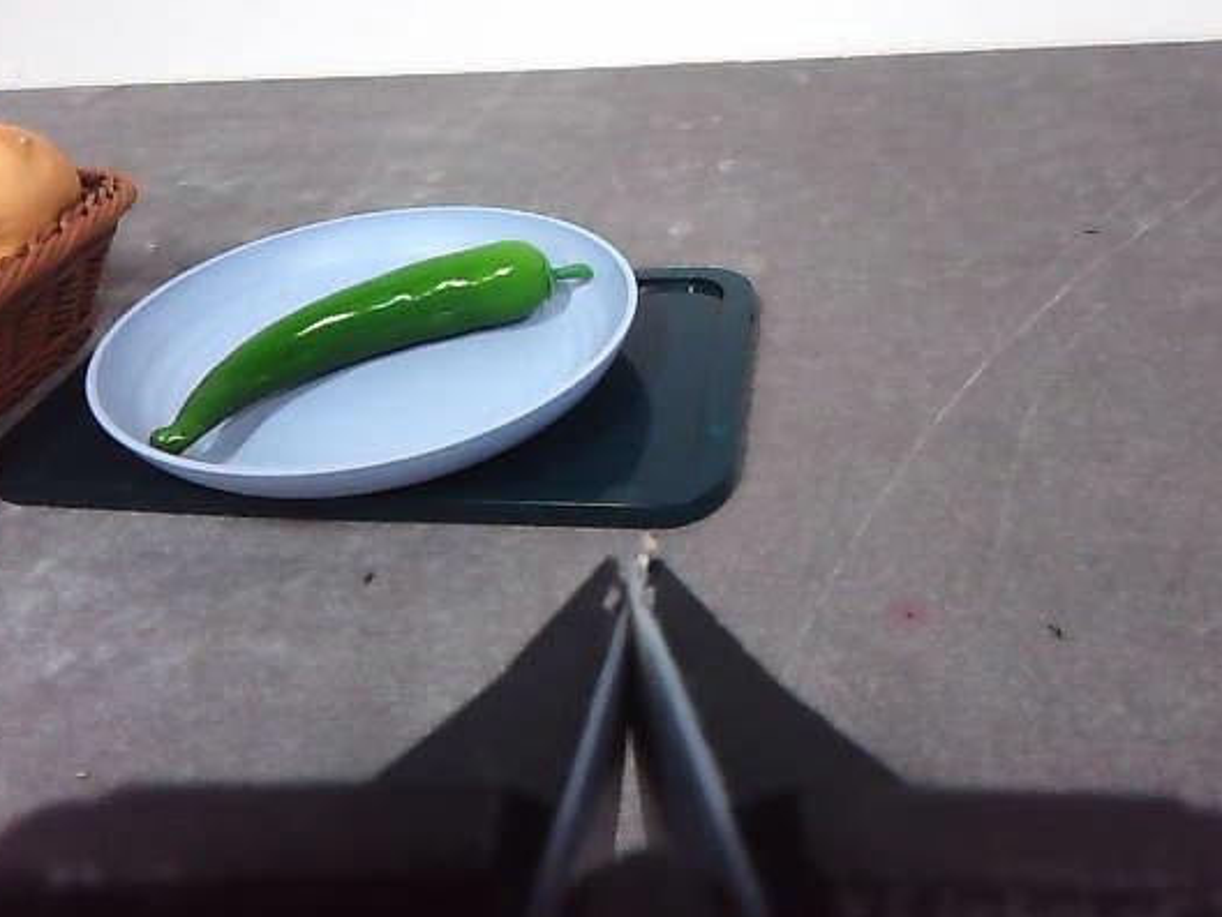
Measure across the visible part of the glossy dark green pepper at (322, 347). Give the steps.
Actual span ≈ 14.4 cm
Edge pixels: (182, 402), (548, 259)
Apparent span = √((548 - 182)² + (402 - 259)²) = 393 px
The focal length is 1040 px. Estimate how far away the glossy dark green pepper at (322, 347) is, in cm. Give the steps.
Distance from the camera = focal length · actual span / apparent span = 1040 · 14.4 / 393 = 38.1 cm
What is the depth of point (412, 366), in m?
0.401
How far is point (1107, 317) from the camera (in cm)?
39.8
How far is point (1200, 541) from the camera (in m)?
0.295
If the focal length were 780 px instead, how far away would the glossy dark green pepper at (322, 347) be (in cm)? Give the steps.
Distance from the camera = focal length · actual span / apparent span = 780 · 14.4 / 393 = 28.6 cm
